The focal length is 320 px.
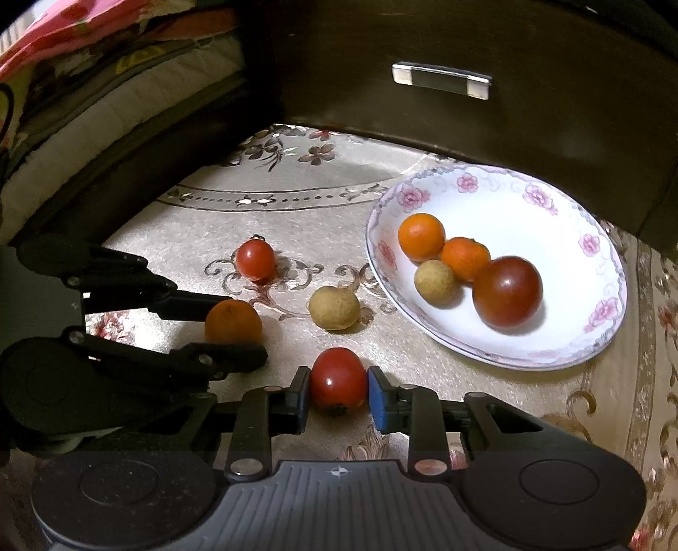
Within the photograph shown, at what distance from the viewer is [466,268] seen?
17.3cm

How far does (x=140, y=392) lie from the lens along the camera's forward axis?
97 millimetres

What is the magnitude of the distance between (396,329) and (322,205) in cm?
13.6

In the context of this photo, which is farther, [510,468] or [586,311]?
[586,311]

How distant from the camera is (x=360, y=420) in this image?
0.502 feet

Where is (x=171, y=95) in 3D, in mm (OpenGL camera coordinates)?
(-205, 245, -278)

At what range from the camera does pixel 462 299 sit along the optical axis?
7.14 inches

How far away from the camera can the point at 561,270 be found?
0.599ft

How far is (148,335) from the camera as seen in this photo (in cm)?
19.7

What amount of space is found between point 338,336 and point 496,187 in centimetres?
17.7

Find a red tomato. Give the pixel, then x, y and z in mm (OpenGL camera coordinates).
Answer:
(338, 379), at (-1, -33, -126)

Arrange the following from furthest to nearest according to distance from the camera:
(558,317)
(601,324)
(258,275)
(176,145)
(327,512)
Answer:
(176,145) → (258,275) → (558,317) → (601,324) → (327,512)

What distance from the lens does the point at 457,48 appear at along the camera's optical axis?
0.629 feet

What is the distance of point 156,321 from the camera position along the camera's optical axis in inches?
8.05

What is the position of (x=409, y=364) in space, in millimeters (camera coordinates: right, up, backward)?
(38, -37, -169)

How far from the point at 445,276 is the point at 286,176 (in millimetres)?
209

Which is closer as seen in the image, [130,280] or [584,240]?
[130,280]

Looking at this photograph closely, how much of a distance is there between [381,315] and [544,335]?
102mm
